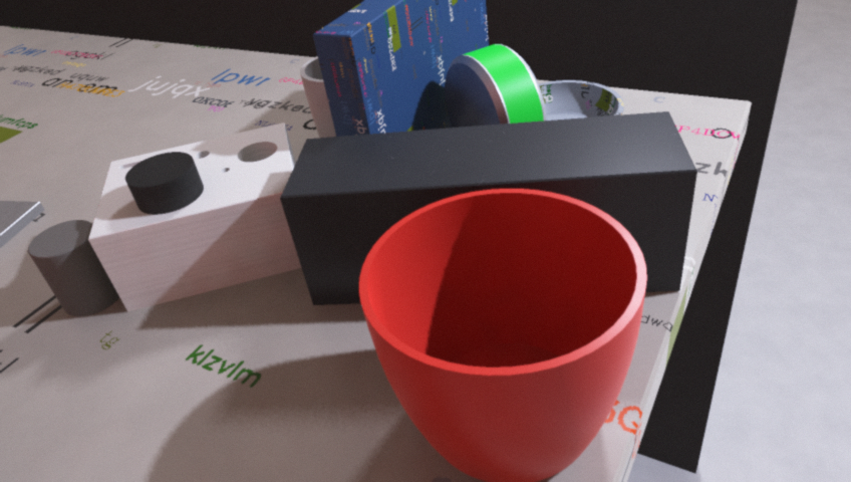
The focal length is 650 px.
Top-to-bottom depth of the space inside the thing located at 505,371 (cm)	8
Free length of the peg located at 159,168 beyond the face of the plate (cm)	2
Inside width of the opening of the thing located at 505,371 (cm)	10
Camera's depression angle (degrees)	37
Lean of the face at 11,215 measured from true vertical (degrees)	90
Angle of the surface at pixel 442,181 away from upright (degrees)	88
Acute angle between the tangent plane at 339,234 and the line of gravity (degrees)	0
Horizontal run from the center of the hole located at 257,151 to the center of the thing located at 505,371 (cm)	23
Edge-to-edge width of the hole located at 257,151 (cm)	3
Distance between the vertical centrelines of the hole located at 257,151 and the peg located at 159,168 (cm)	6
